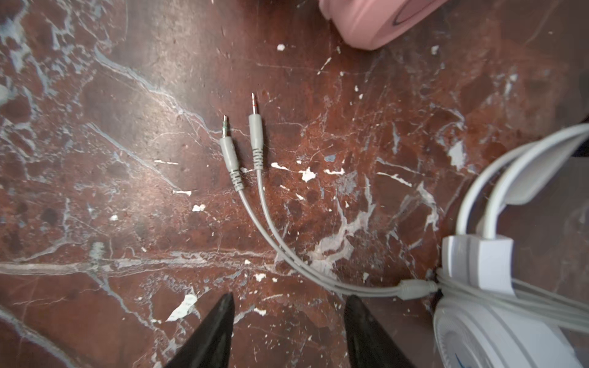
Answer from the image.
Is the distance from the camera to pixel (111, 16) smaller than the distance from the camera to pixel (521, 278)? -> yep
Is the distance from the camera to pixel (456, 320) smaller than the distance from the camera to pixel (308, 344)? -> yep
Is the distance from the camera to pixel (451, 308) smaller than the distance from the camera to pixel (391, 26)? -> nope
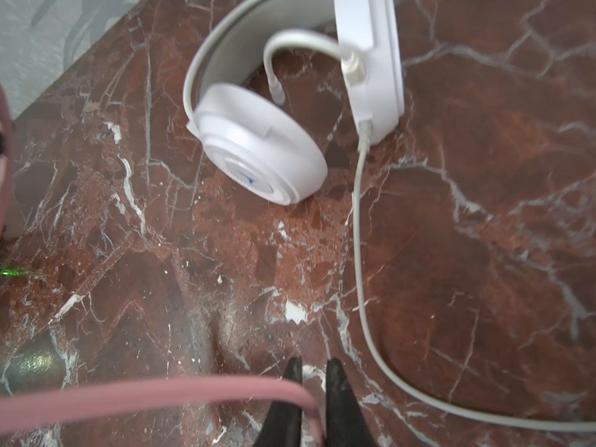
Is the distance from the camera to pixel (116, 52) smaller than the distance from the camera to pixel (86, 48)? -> yep
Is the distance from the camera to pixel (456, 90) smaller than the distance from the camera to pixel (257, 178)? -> nope
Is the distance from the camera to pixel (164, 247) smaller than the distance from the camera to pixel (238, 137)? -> nope
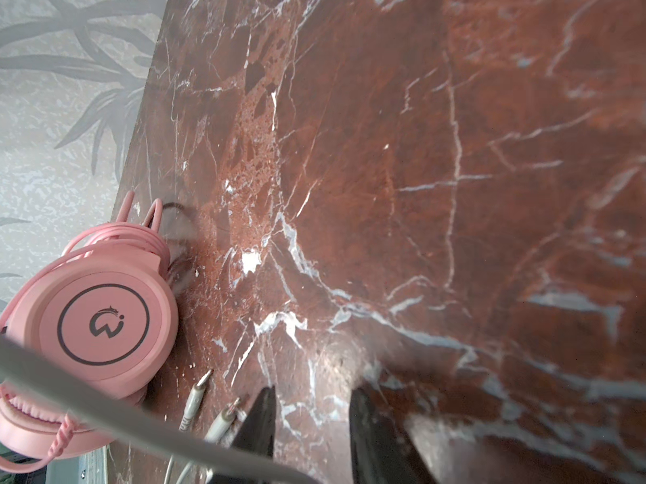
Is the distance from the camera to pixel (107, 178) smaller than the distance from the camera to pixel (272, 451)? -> nope
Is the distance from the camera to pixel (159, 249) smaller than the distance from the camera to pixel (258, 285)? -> nope
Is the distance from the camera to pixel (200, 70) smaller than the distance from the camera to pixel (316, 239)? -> nope
